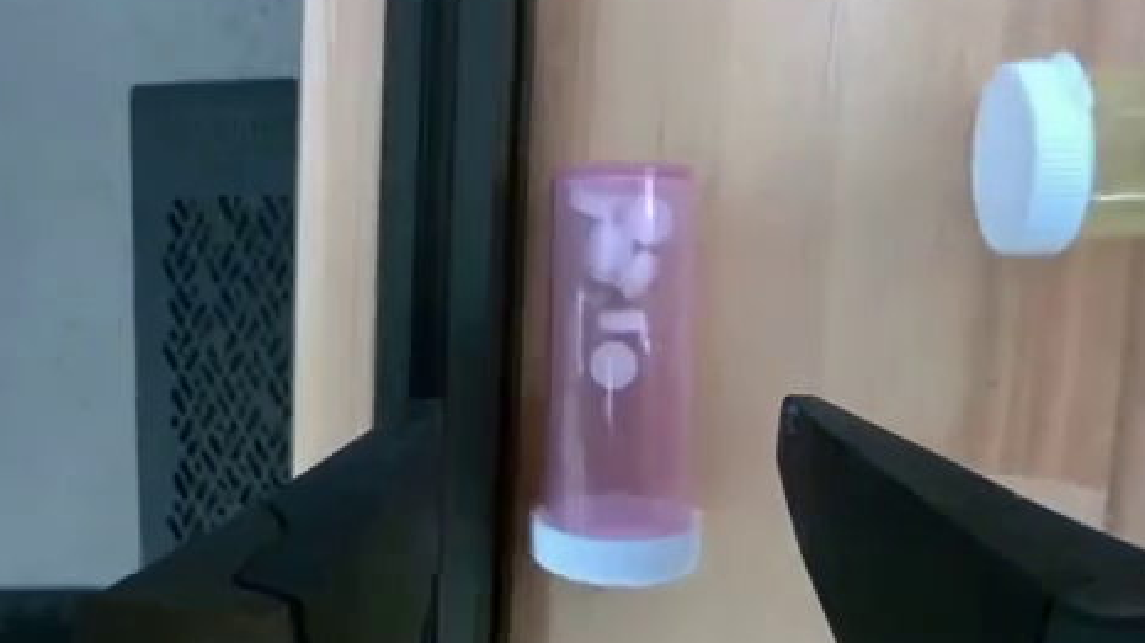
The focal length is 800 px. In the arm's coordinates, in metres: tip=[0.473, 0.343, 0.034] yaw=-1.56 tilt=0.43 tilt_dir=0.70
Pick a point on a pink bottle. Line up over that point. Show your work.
Pink bottle: pixel (614, 525)
Going straight down, the gripper lands at: (645, 402)
Gap right in the picture ≈ -0.004 m
Gap up in the picture ≈ -0.020 m
Picture right, in the arm's axes = (cos(yaw), sin(yaw)) = (cos(-1.56), sin(-1.56)) = (0.011, -1.000)
Picture up, in the arm's axes = (-sin(yaw), cos(yaw)) = (1.000, 0.011)
Move = gap right × picture right + gap up × picture up = -0.004 × (0.011, -1.000) + (-0.020) × (1.000, 0.011) = (-0.020, 0.004) m
Goal = tip + move = (0.473, 0.343) + (-0.020, 0.004) = (0.453, 0.347) m
Distance to move = √((-0.020)² + 0.004²) = 0.02040 m
Lined up to begin with (within 0.02 m)? 0.02040 ≥ 0.02, so no
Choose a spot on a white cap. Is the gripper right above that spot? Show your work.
White cap: pixel (1035, 144)
Going straight down, the gripper lands at: (645, 402)
Gap right in the picture ≈ 0.053 m
Gap up in the picture ≈ 0.038 m
Picture right, in the arm's axes = (cos(yaw), sin(yaw)) = (cos(-1.56), sin(-1.56)) = (0.011, -1.000)
Picture up, in the arm's axes = (-sin(yaw), cos(yaw)) = (1.000, 0.011)
Move = gap right × picture right + gap up × picture up = 0.053 × (0.011, -1.000) + 0.038 × (1.000, 0.011) = (0.039, -0.053) m
Goal = tip + move = (0.473, 0.343) + (0.039, -0.053) = (0.512, 0.290) m
Distance to move = √(0.039² + (-0.053)²) = 0.066 m
Lined up (within 0.02 m)? 0.066 ≥ 0.02, so no
